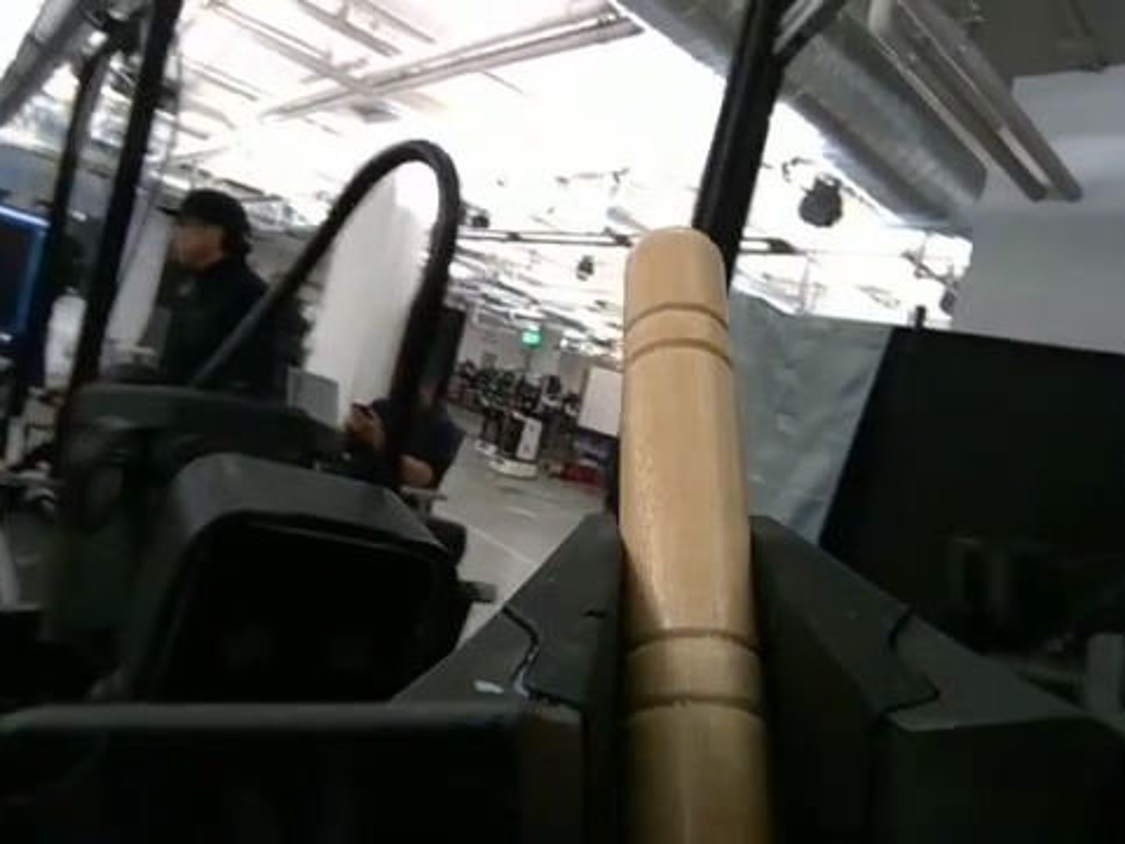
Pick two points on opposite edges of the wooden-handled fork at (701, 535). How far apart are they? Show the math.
Actual size ≈ 1.6 cm
Edges: (622, 539), (751, 534)
Size in the image = √((751 − 622)² + (539 − 534)²) = 129 px
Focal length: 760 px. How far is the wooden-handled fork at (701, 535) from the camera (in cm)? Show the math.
Distance from the camera = focal length × actual size ÷ size in the image = 760 × 1.6 ÷ 129 = 9.4 cm
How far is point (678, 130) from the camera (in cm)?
430.4
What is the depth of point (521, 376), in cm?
490.0
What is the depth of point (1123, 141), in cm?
308.7
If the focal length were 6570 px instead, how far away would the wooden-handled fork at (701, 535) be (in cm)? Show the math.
Distance from the camera = focal length × actual size ÷ size in the image = 6570 × 1.6 ÷ 129 = 81.5 cm
